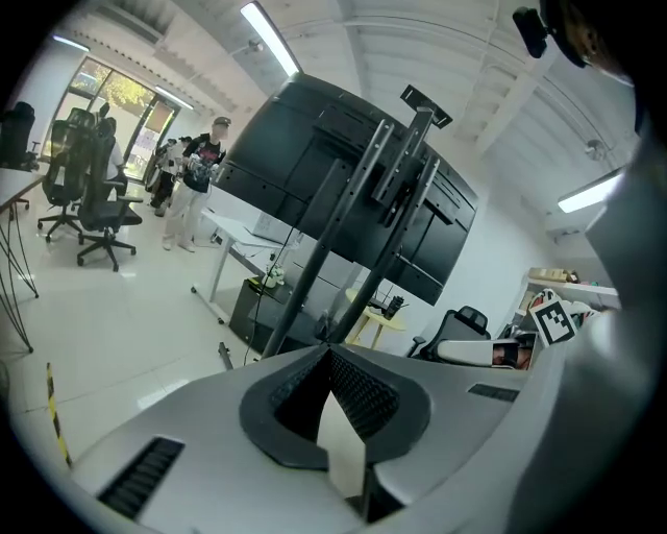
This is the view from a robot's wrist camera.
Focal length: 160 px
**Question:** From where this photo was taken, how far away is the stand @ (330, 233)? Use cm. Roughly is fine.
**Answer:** 47cm

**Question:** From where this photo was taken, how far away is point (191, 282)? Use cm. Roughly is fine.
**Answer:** 135cm

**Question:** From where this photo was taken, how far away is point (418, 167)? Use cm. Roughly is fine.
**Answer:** 51cm

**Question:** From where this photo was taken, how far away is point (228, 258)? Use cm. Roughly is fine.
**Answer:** 235cm

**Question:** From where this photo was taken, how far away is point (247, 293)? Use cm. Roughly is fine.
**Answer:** 107cm

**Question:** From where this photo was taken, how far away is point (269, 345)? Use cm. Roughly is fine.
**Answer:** 54cm

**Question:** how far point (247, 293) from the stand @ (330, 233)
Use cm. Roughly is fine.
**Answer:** 91cm

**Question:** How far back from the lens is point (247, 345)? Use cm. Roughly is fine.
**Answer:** 112cm

